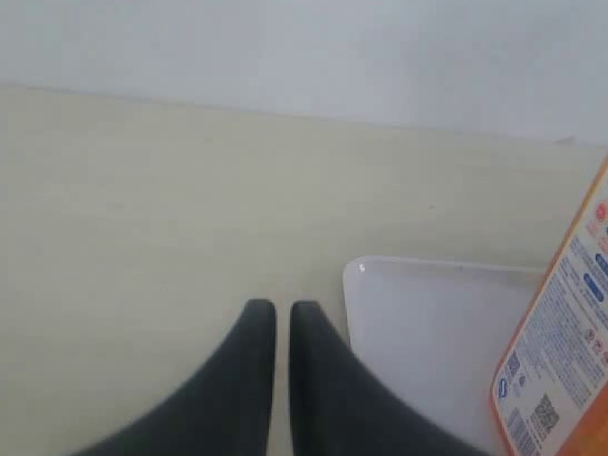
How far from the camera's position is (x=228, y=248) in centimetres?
44.8

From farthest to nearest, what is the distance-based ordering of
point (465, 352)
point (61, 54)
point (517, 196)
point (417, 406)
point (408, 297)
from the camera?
1. point (61, 54)
2. point (517, 196)
3. point (408, 297)
4. point (465, 352)
5. point (417, 406)

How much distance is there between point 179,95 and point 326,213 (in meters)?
0.283

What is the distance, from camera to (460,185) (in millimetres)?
586

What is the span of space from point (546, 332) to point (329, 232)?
22.7 centimetres

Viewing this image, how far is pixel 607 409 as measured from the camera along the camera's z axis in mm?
236

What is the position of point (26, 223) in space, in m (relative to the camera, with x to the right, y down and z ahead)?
(-0.225, -0.004, 0.443)

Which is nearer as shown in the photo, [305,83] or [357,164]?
[357,164]

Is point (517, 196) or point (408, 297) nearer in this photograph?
point (408, 297)

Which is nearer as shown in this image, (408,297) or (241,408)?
(241,408)

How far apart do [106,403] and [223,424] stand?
278 mm

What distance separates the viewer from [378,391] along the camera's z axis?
8.1 centimetres

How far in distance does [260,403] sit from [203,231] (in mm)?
397

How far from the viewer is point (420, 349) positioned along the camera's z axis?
377 millimetres

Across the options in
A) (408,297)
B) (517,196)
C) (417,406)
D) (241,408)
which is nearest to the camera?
(241,408)

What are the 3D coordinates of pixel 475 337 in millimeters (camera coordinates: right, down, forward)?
(120, 76, 392)

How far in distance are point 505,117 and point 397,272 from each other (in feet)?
1.116

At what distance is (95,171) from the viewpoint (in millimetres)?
524

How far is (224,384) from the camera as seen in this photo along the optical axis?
8.0 cm

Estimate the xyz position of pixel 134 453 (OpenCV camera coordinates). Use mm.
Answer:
(-18, 24, 59)

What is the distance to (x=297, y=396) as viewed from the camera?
98mm

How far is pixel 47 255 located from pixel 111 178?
124mm

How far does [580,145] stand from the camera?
70.4 cm
